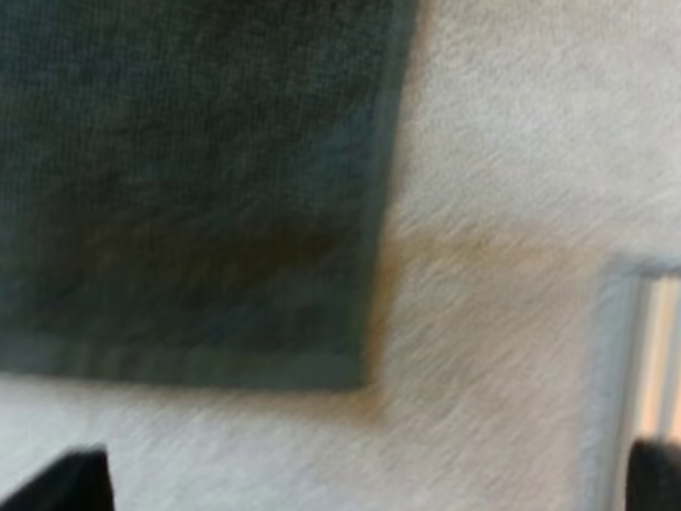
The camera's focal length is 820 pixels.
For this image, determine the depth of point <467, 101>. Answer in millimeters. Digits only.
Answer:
251
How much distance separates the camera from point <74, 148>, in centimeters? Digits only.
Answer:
22.1
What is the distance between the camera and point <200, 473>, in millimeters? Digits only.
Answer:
249
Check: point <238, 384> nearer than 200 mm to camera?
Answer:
no
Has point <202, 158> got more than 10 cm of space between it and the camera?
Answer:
yes
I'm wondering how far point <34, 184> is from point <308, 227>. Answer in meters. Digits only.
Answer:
0.077
